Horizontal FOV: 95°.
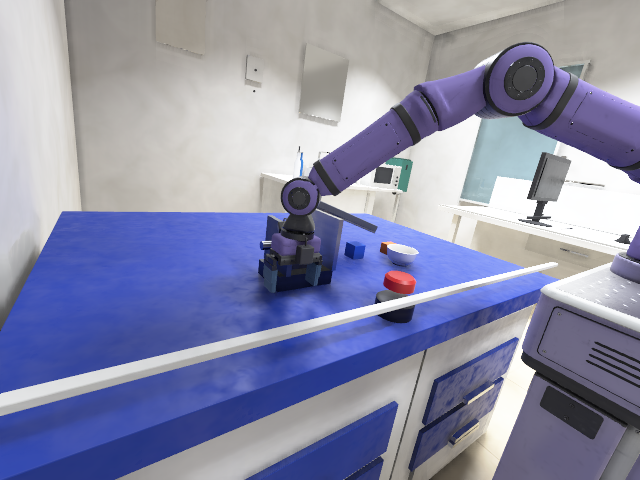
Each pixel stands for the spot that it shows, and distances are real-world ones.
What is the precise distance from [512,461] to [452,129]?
4.378 m

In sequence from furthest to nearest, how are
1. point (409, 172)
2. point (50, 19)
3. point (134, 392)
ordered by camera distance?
point (409, 172), point (50, 19), point (134, 392)

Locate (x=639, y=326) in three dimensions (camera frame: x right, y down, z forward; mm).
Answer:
(443, 120, 410)

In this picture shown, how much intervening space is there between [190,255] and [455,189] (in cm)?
409.2

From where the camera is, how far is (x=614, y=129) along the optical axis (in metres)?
0.503

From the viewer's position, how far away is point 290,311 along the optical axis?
0.636m

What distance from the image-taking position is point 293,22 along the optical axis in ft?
10.385

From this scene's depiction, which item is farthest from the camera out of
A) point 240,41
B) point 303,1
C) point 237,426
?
point 303,1

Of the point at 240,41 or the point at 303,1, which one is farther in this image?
the point at 303,1

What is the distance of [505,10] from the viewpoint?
11.250ft

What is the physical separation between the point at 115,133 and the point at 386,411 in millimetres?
3047

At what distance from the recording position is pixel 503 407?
1525 millimetres

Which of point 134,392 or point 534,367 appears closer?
point 134,392

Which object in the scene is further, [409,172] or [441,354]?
[409,172]

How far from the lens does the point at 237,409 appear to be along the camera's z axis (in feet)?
1.350

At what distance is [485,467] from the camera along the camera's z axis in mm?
1194

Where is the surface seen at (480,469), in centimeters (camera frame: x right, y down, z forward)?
(64.2, 91.8, 118.3)

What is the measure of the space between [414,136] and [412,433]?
86.4 centimetres

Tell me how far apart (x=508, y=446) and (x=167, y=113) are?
128.45 inches

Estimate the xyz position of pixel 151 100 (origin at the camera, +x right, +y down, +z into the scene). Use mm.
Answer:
(-1529, -1266, 2684)

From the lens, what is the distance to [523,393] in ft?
5.408

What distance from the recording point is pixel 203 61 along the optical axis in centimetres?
281.7

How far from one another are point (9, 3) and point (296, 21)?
9.532 ft
